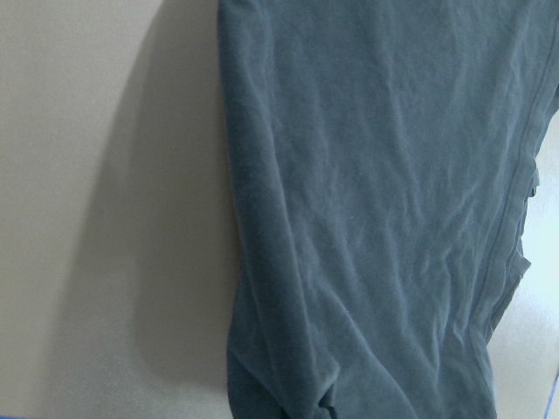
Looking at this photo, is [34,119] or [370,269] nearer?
[34,119]

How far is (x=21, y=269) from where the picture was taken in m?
0.155

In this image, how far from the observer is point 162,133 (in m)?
0.180

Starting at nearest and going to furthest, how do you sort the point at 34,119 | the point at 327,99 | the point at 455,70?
the point at 34,119
the point at 327,99
the point at 455,70

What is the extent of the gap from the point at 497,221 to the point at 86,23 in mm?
341

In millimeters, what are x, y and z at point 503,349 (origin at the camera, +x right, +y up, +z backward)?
(220, -136, -399)

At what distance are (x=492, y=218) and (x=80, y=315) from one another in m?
0.323

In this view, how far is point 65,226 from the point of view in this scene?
162 mm

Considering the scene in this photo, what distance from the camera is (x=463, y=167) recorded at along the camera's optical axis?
314mm

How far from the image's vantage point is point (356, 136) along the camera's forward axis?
0.242m

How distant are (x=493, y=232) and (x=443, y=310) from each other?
0.090m

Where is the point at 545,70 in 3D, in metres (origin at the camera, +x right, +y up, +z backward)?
(0.251, 0.134, -0.382)

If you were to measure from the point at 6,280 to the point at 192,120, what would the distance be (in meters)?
0.099

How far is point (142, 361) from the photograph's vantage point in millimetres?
185

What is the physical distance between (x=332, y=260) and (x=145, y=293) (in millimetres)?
106

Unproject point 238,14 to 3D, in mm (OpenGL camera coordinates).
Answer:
(-19, 91, -187)

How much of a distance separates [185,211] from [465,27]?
25.0 centimetres

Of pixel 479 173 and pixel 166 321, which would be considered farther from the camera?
pixel 479 173

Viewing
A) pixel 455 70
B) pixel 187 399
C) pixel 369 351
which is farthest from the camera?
pixel 455 70

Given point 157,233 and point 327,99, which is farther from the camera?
point 327,99

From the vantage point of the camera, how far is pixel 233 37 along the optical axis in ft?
0.615

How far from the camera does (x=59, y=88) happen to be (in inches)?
6.15

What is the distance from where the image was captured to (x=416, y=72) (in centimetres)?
26.9
